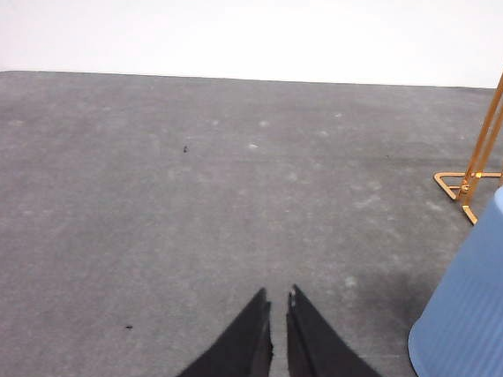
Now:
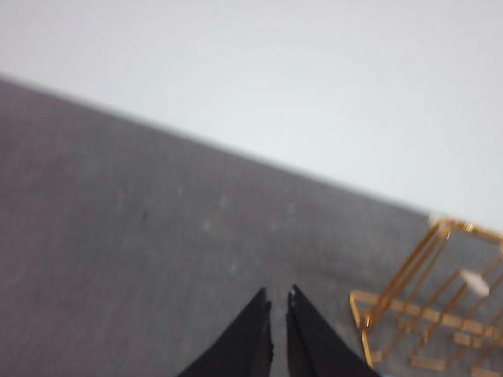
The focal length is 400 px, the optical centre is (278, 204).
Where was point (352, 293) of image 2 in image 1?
[435, 173]
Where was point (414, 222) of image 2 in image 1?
[484, 98]
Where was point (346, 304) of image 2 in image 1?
[432, 183]
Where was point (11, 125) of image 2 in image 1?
[32, 105]
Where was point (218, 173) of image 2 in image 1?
[251, 101]
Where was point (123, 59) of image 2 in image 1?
[122, 13]
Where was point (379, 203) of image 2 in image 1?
[436, 91]
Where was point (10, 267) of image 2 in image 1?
[56, 216]
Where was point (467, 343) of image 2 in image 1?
out of view
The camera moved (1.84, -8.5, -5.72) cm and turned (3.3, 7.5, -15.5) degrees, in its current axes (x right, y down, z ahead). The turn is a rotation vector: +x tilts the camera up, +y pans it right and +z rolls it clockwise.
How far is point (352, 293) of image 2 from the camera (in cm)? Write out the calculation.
In image 1: (435, 173)
Lens distortion: small
Corrected for the turn = (435, 173) rotated by (-3.3, -7.5, 15.5) degrees = (377, 231)
Disparity in y = 231 − 293 = -62 px
Pixels from centre = 231 − 204 = 27 px
Depth = (focal length × move down − pixels from centre × move ahead) ÷ disparity = (400 × (-8.5) − 27 × (-5.72)) ÷ (-62) = (-3400 − (-154.44)) ÷ (-62) = -3245.56 ÷ (-62) = 52.3 cm
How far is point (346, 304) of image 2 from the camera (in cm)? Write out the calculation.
In image 1: (432, 183)
Lens distortion: small
Corrected for the turn = (432, 183) rotated by (-3.3, -7.5, 15.5) degrees = (372, 240)
Disparity in y = 240 − 304 = -64 px
Pixels from centre = 240 − 204 = 36 px
Depth = (focal length × move down − pixels from centre × move ahead) ÷ disparity = (400 × (-8.5) − 36 × (-5.72)) ÷ (-64) = (-3400 − (-205.92)) ÷ (-64) = -3194.08 ÷ (-64) = 49.9 cm
